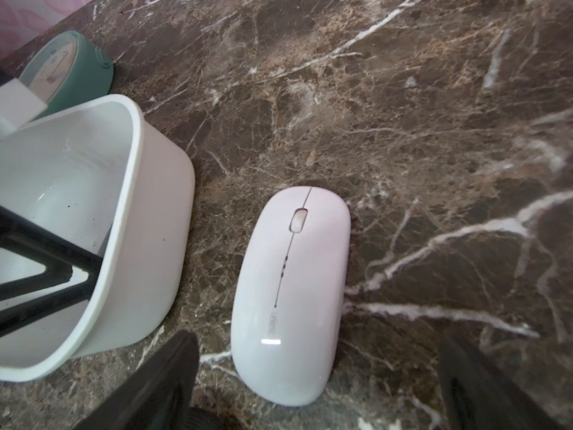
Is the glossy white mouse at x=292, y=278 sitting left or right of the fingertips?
left
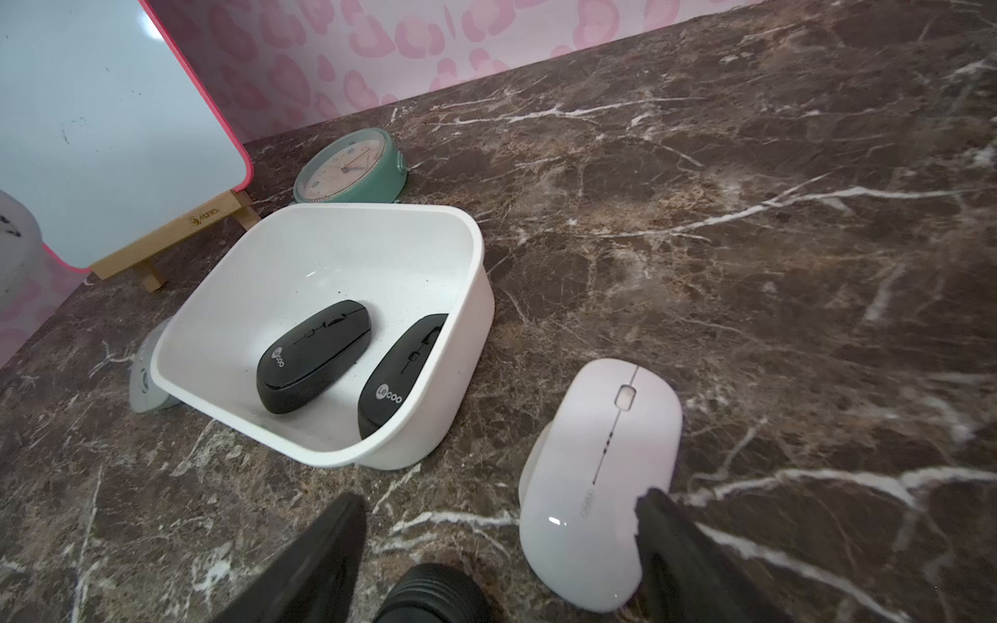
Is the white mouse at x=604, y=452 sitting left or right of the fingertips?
right
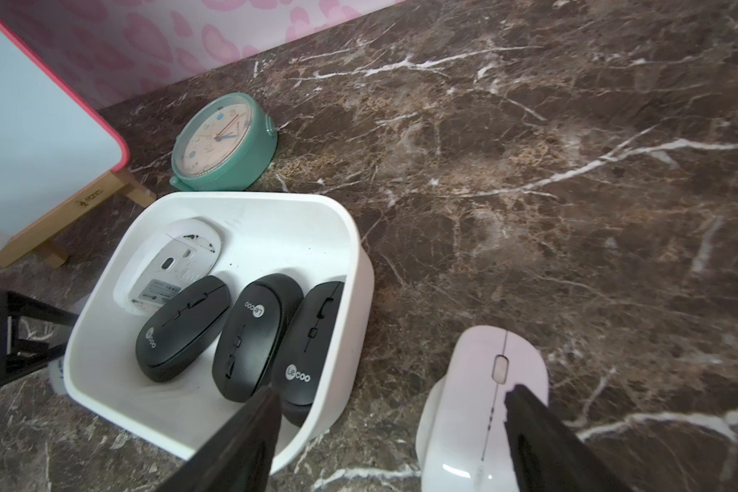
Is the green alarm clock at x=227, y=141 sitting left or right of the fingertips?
left
